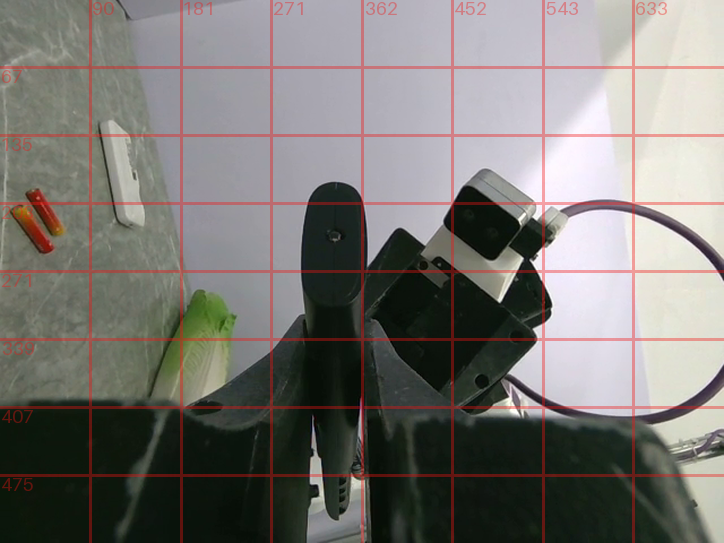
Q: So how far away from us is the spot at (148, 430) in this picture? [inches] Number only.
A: 1.3
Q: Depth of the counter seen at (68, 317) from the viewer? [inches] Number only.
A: 15.3
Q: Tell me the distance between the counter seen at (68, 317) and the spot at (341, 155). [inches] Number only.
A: 21.6
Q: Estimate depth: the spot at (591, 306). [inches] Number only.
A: 35.8
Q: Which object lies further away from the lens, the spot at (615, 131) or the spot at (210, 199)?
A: spot at (615, 131)
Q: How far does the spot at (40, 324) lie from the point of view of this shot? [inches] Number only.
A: 13.8
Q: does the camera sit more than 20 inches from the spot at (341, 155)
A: Yep
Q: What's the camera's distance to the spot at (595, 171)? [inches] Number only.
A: 34.2
